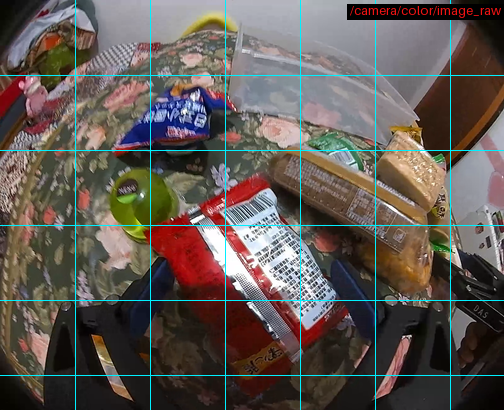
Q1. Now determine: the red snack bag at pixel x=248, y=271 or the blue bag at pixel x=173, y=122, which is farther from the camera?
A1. The blue bag is the farther one.

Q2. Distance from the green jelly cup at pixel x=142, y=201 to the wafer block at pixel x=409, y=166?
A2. Looks like 178 millimetres.

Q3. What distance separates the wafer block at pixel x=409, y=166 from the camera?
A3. Close to 100 millimetres.

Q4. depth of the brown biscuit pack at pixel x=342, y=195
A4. About 108 millimetres.

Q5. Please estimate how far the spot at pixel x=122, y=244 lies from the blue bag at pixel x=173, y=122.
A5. Roughly 101 millimetres in a straight line.

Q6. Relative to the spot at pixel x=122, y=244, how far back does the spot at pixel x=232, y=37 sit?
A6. That's about 197 millimetres.

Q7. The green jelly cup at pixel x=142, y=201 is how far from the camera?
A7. 103 millimetres or so.

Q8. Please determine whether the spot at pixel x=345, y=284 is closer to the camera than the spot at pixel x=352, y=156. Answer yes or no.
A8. yes

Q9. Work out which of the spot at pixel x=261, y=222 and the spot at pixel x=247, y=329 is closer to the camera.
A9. Going with the spot at pixel x=247, y=329.

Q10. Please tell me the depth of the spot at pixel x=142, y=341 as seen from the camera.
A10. The camera is 85 millimetres from the spot at pixel x=142, y=341.

